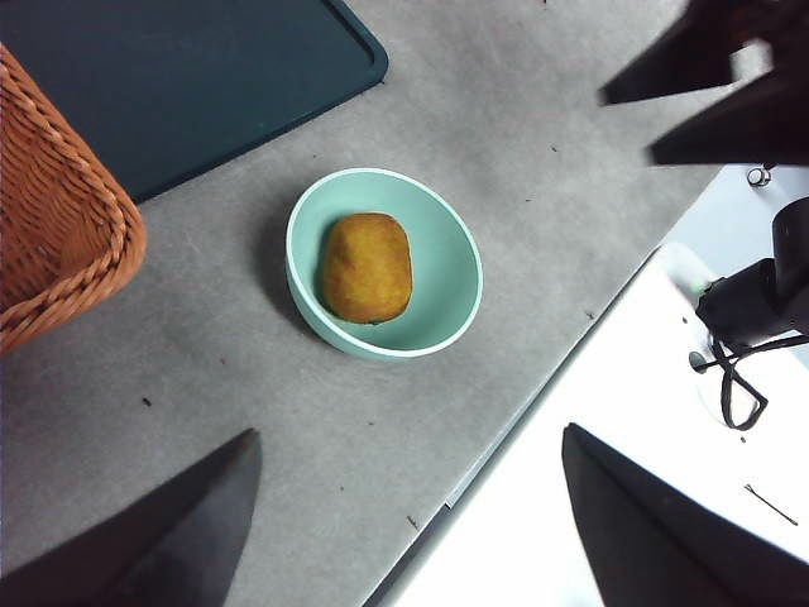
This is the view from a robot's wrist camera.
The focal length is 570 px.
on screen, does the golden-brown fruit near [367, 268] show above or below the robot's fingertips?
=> The golden-brown fruit near [367, 268] appears above the robot's fingertips in the frame.
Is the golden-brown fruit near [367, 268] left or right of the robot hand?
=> Left, judging by the image.
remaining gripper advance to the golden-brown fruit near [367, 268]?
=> 0.219 m.
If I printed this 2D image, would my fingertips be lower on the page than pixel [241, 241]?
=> Yes.
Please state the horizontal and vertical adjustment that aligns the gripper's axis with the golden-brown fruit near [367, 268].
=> Shift 0.029 m to the left and 0.028 m down.
